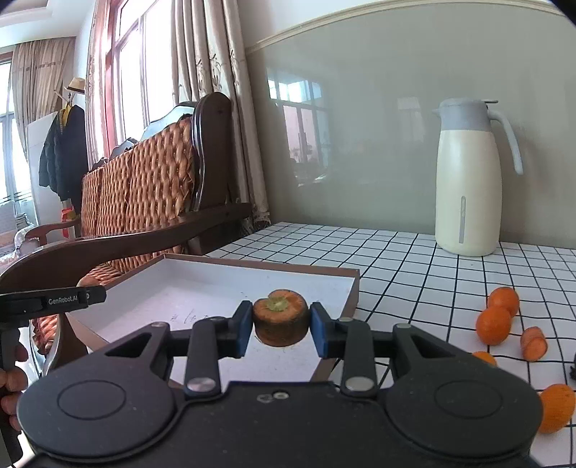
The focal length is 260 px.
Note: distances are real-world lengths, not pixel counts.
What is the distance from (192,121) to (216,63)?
9.06 inches

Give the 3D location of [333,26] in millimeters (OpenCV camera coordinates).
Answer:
(131, -559, 515)

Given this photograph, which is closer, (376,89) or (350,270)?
(350,270)

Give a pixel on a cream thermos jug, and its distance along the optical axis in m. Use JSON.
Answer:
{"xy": [468, 180], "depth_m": 0.356}

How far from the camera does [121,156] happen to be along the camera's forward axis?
3.385ft

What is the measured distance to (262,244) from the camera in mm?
590

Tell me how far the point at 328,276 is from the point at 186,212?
50.8 centimetres

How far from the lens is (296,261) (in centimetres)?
48.0

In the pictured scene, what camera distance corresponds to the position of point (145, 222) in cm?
83.2

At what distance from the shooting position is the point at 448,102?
0.349m

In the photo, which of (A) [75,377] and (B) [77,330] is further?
(B) [77,330]

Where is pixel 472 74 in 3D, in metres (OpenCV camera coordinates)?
(0.399, -0.357, 0.372)

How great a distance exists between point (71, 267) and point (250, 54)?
0.760 m

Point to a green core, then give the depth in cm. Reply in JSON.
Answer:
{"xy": [279, 305], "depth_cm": 12.5}

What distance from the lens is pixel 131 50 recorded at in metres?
1.298

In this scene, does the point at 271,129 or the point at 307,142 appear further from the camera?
the point at 271,129

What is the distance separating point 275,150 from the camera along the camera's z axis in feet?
2.443

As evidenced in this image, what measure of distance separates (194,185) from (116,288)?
1.346ft

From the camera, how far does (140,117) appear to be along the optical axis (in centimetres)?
134.2
